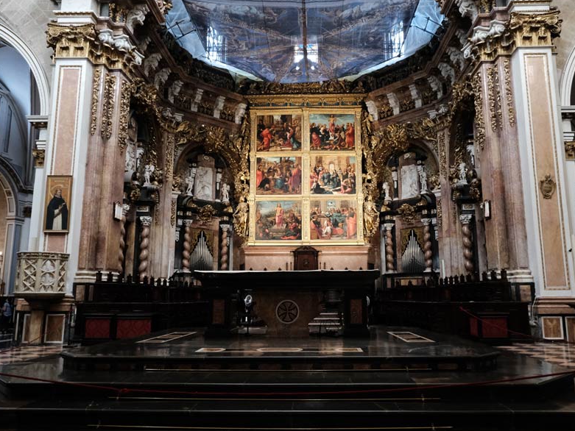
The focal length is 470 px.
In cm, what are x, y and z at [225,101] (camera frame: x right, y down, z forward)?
(-263, -485, 2031)

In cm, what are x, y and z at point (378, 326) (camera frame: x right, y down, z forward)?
(236, 288, 1220)

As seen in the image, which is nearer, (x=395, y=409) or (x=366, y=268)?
(x=395, y=409)

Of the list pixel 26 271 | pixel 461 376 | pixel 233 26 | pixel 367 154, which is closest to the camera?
pixel 461 376

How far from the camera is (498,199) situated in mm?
12051

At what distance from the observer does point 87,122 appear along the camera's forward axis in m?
12.2

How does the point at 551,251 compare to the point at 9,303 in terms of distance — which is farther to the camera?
the point at 9,303

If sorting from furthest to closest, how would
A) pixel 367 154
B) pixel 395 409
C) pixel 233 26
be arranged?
1. pixel 367 154
2. pixel 233 26
3. pixel 395 409

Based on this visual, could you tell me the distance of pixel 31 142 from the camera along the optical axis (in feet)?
75.3

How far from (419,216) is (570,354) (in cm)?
1114

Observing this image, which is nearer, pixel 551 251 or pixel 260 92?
pixel 551 251

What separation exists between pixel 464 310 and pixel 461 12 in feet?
27.9

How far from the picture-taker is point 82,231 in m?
11.8

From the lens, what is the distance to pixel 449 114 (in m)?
16.7

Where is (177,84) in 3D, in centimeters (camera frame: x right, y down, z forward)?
(-420, -500, 1820)

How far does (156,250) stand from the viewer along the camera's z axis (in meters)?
17.5

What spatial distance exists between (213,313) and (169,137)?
11228 millimetres

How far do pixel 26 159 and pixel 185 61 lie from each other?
34.0ft

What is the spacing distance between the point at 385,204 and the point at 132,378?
16072 mm

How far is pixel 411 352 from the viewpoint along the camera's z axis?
19.5 ft

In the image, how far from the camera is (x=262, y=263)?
19380mm

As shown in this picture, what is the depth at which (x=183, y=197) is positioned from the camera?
19.1m

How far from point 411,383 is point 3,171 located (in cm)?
2223
